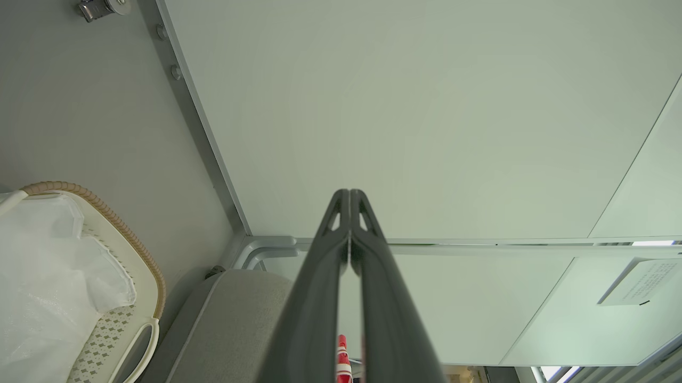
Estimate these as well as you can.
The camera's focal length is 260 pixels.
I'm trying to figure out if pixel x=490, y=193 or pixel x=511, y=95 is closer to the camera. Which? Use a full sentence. Between pixel x=490, y=193 and pixel x=511, y=95, the one that comes first in depth is pixel x=511, y=95.
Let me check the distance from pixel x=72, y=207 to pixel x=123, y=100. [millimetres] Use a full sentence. The real-world distance between pixel x=72, y=207 and pixel x=123, y=100 is approximately 310 millimetres.
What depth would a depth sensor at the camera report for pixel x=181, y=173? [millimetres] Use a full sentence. In camera coordinates, pixel x=181, y=173 has a depth of 686 millimetres.
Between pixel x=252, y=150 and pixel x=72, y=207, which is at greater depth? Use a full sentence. Out of pixel x=252, y=150 and pixel x=72, y=207, the one further from the camera is pixel x=252, y=150.
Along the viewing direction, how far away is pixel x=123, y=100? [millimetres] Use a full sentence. The range from the camera to pixel x=123, y=100 is 521 millimetres.
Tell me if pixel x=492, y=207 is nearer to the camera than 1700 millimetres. Yes.
